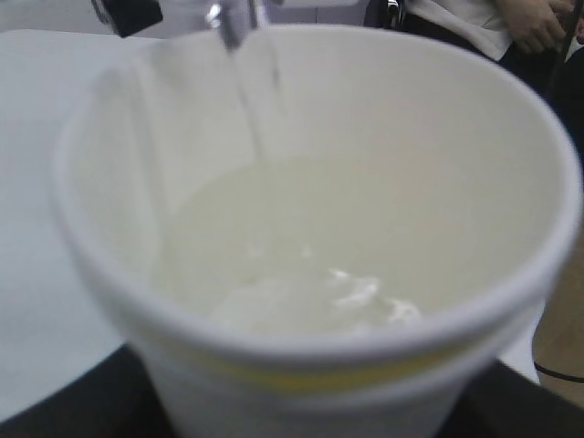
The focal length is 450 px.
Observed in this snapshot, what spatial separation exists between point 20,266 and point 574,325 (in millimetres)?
1178

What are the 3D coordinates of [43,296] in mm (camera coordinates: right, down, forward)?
(-146, 54, 266)

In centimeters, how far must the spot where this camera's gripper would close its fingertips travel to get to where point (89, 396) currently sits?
5.9

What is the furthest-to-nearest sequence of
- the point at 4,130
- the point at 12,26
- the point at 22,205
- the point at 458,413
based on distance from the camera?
the point at 12,26, the point at 4,130, the point at 22,205, the point at 458,413

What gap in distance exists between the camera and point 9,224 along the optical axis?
0.315 metres

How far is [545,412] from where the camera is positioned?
6.6 centimetres

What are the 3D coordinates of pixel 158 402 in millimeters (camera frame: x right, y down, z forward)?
(-22, 33, 75)

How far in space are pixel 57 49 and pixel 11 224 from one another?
35.0 centimetres

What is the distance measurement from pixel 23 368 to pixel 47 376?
1.5 centimetres

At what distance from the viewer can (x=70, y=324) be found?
25.2cm

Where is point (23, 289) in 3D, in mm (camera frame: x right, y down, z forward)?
(-160, 51, 270)

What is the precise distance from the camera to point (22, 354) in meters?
0.236

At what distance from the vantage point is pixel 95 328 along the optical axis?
0.250 metres

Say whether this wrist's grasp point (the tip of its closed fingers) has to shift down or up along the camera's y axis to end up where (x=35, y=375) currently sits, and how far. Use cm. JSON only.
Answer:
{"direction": "down", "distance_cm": 5.4}

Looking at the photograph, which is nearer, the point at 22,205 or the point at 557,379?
the point at 22,205

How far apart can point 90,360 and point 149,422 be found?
18.9 cm

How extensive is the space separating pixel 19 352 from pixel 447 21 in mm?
1105

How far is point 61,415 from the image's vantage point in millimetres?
66

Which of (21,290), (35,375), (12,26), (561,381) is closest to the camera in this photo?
(35,375)

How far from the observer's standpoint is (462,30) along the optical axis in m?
1.059

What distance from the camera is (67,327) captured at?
25.0 cm

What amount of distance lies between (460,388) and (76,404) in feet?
0.199

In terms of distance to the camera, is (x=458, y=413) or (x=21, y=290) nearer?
(x=458, y=413)

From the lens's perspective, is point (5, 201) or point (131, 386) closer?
point (131, 386)

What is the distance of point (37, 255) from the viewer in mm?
292

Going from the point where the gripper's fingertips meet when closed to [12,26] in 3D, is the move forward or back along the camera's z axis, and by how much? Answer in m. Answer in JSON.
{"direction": "forward", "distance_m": 0.543}

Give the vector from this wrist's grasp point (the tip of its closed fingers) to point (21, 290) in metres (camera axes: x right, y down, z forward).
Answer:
(-0.163, 0.019, 0.148)
